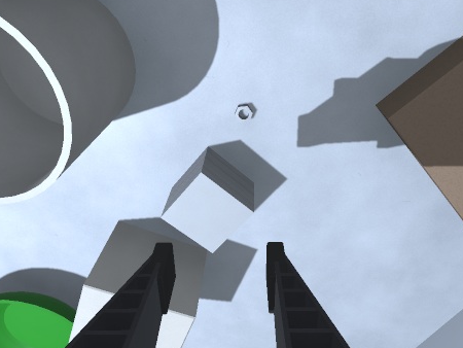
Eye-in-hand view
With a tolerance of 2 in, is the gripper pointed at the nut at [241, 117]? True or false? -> true
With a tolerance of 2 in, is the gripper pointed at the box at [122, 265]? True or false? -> false
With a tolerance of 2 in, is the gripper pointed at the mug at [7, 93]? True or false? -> false
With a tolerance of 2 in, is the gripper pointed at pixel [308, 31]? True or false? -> false
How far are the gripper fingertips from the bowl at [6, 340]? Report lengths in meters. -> 0.277
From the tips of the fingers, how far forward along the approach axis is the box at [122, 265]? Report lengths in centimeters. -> 7.3
